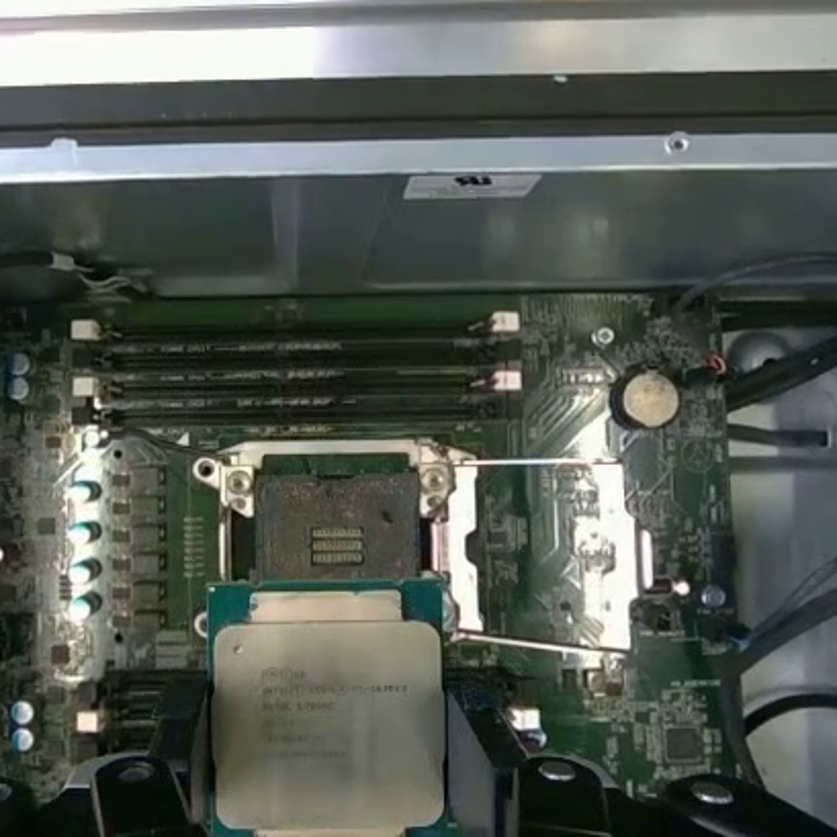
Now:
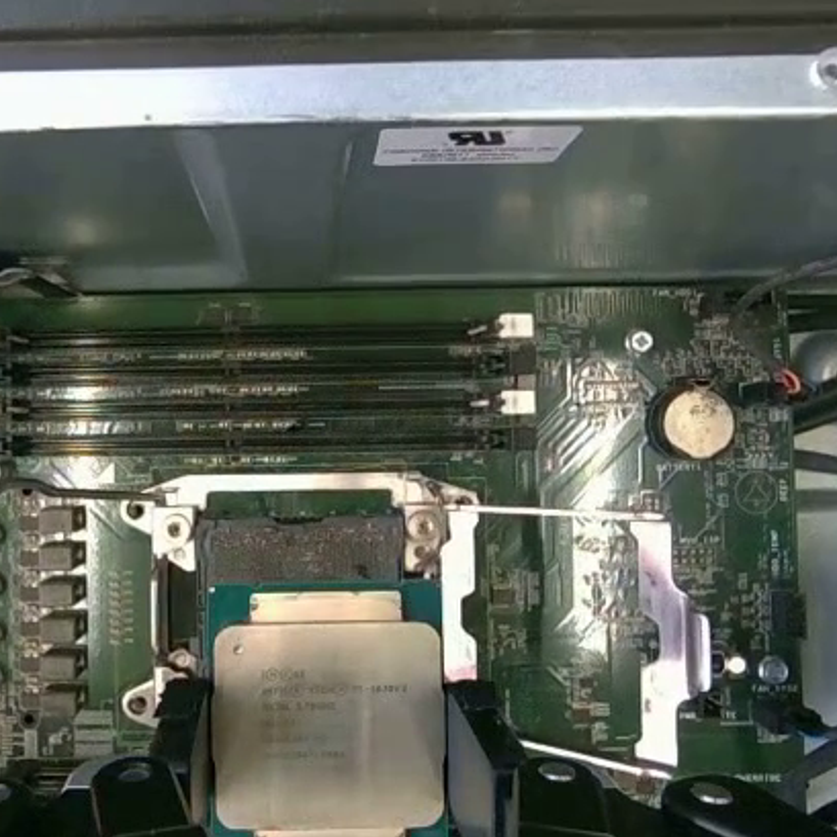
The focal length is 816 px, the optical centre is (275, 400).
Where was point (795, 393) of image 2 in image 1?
[721, 373]
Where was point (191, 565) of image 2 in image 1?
[250, 513]
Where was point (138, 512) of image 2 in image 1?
[208, 471]
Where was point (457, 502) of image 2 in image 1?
[460, 461]
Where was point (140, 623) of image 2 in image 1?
[210, 559]
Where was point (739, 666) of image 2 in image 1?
[684, 588]
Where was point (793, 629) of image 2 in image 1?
[728, 562]
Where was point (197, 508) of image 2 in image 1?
[255, 467]
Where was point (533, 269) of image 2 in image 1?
[518, 279]
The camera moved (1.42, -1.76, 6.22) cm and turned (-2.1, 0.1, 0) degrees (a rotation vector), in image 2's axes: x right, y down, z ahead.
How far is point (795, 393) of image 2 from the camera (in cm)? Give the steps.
In image 1: (721, 373)
Lens distortion: small
Corrected for the turn = (721, 373) rotated by (2.1, -0.1, 0) degrees = (720, 343)
Disparity in x = 720 − 795 = -75 px
Pixels from centre = 720 − 275 = 445 px
Depth = (focal length × move right − pixels from centre × move ahead) ÷ disparity = (816 × 1.42 − 445 × 6.22) ÷ (-75) = (1158.72 − 2767.9) ÷ (-75) = -1609.18 ÷ (-75) = 21.5 cm
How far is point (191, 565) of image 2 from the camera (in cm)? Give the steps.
In image 1: (250, 513)
Lens distortion: small
Corrected for the turn = (250, 513) rotated by (2.1, -0.1, 0) degrees = (249, 483)
Disparity in y = 483 − 565 = -82 px
Pixels from centre = 483 − 400 = 83 px
Depth = (focal length × move down − pixels from centre × move ahead) ÷ disparity = (816 × (-1.76) − 83 × 6.22) ÷ (-82) = (-1436.16 − 516.26) ÷ (-82) = -1952.42 ÷ (-82) = 23.8 cm
